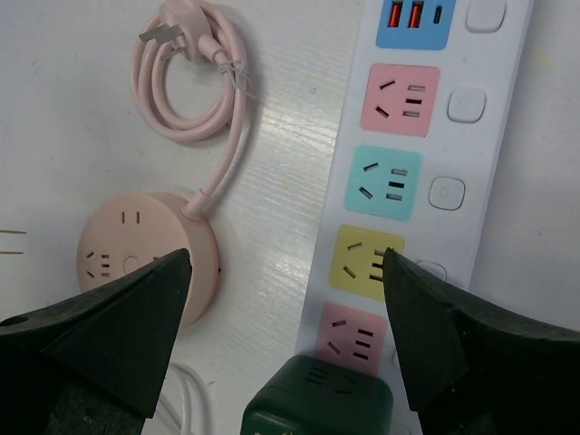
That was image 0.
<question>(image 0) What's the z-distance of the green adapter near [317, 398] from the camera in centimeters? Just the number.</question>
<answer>14.9</answer>
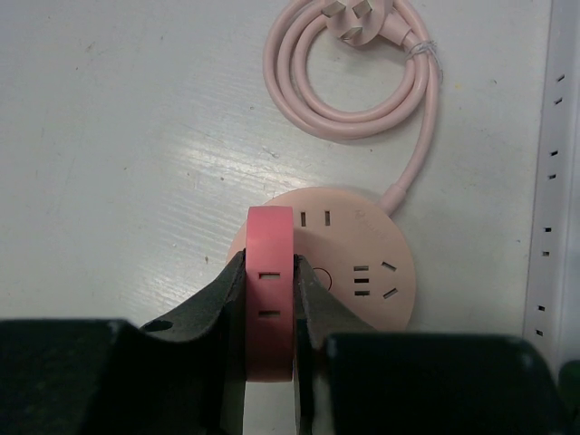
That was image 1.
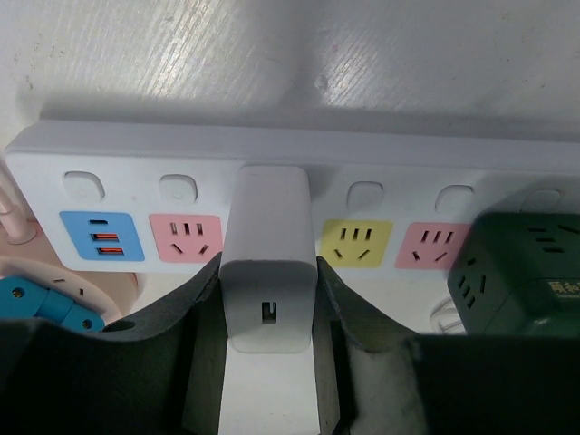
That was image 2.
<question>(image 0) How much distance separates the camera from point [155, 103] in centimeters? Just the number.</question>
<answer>26.1</answer>
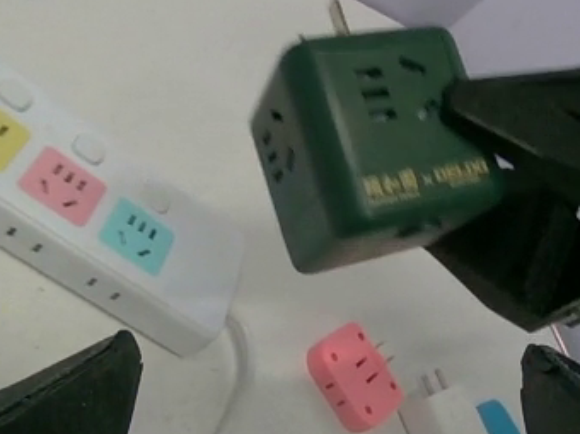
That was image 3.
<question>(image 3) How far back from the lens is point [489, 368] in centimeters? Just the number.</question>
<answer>56.8</answer>
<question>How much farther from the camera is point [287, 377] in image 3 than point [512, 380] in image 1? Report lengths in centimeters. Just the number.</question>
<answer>37.0</answer>
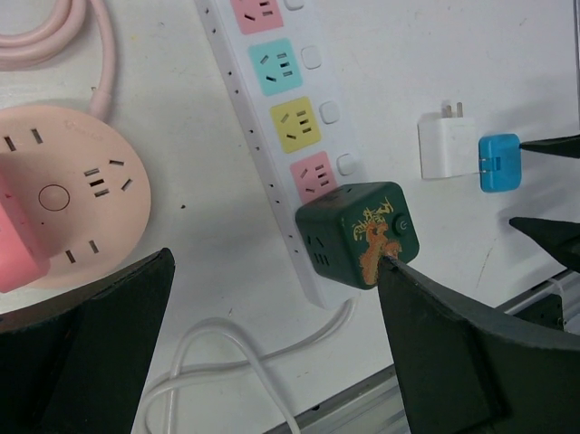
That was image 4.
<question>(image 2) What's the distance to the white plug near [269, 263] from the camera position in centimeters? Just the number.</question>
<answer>11.0</answer>
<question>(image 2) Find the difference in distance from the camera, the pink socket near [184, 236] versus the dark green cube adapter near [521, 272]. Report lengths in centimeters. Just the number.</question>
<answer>3.3</answer>
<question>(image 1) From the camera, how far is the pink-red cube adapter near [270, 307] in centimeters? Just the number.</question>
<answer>8.9</answer>
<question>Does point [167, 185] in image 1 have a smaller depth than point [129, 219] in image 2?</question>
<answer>no</answer>
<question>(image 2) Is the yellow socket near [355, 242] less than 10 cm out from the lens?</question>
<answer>no</answer>
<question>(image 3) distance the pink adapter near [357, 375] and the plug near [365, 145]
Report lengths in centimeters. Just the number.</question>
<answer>27.3</answer>
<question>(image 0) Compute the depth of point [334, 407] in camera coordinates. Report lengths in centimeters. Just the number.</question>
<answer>14.5</answer>
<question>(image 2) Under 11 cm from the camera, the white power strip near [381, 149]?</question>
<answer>no</answer>
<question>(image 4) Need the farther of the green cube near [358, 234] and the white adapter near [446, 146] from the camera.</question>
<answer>white adapter</answer>
